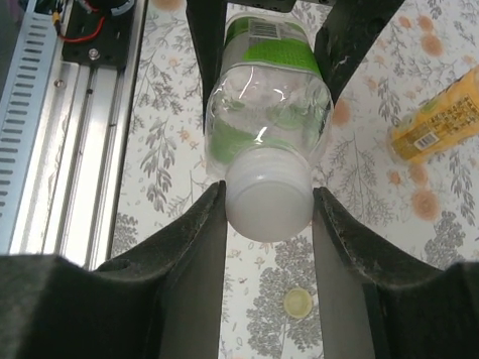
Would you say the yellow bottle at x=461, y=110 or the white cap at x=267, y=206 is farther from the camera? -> the yellow bottle
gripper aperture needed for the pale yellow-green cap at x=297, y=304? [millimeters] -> 32 mm
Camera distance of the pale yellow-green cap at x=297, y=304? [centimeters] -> 43 cm
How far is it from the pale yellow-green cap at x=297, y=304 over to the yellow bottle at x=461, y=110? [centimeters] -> 27 cm
